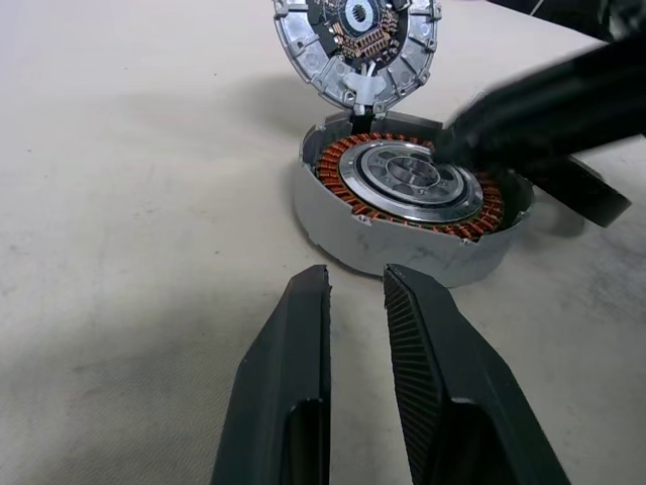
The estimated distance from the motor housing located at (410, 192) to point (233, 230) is 6.9 centimeters.
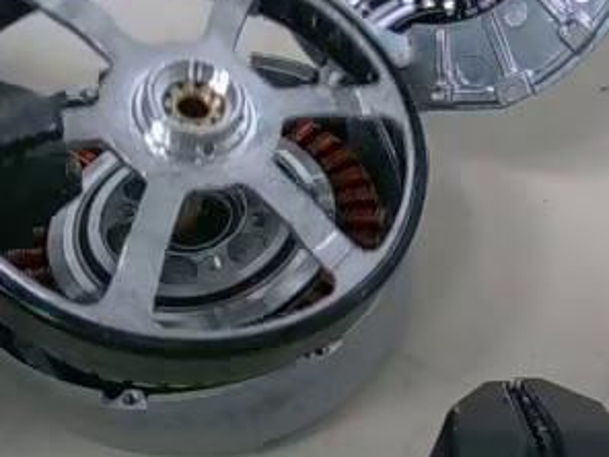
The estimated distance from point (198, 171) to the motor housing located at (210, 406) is 4.4 centimeters.
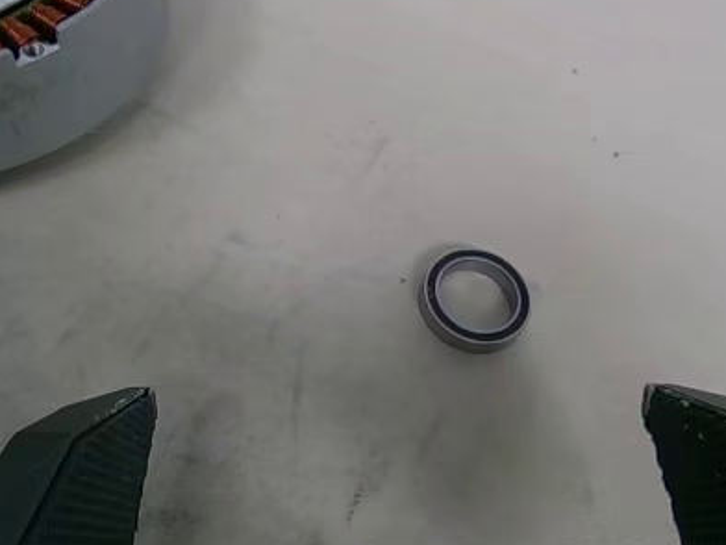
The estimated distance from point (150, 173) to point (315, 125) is 3.4 centimeters.
